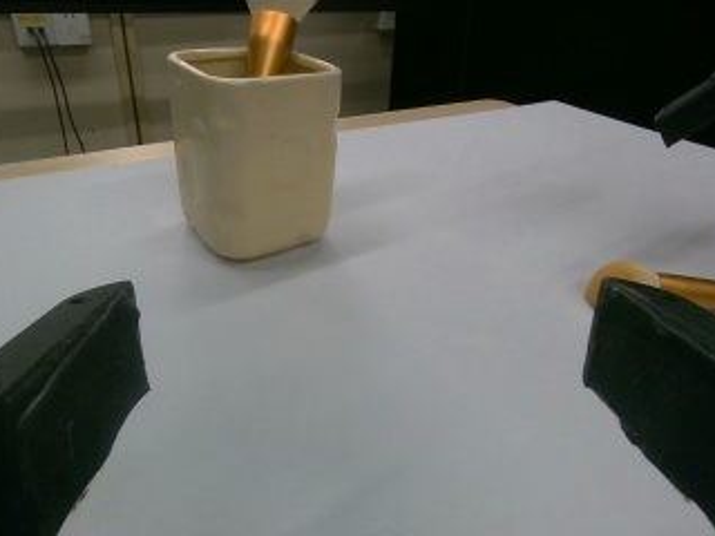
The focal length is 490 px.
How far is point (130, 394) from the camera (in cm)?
8.5
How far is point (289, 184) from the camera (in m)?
0.279
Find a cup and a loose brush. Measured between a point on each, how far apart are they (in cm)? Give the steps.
Cup: at (255, 152), depth: about 25.7 cm
Loose brush: at (702, 291), depth: about 27.4 cm
Gap across the image: about 26.3 cm
Depth gap = 27.4 - 25.7 = 1.7 cm
Straight-line distance = sqrt(gap across the image^2 + depth gap^2) = sqrt(26.3^2 + 1.7^2) = 26.4 cm
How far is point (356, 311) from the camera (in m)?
0.266
